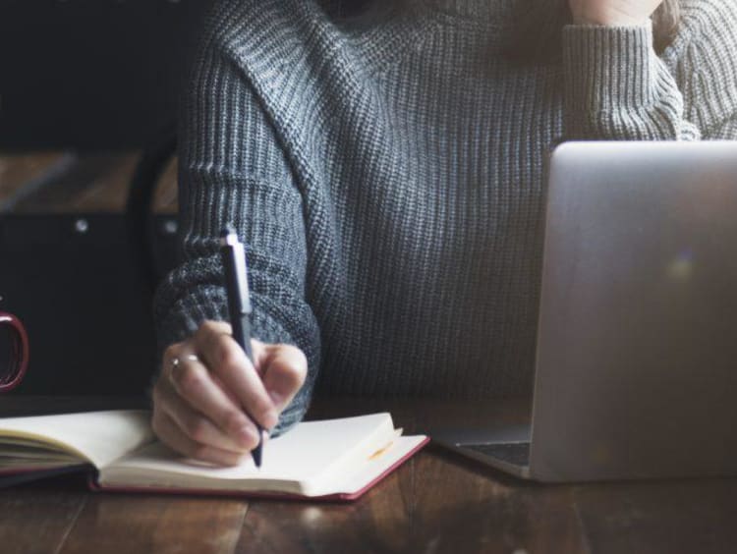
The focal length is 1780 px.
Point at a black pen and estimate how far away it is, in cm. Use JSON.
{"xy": [238, 304], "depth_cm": 103.2}
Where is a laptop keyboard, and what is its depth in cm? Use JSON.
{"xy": [504, 451], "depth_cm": 108.3}
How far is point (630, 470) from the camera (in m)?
1.023
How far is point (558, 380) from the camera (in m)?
0.986
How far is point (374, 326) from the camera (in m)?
1.359
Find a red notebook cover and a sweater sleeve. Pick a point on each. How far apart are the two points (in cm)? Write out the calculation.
Red notebook cover: at (257, 493), depth ≈ 101.2 cm
Sweater sleeve: at (246, 201), depth ≈ 126.0 cm
Difference in the image plane ≈ 17.8 cm
Depth difference = 126.0 − 101.2 = 24.8 cm
Total distance = √(difference in the image plane² + depth difference²) = √(17.8² + 24.8²) = 30.5 cm
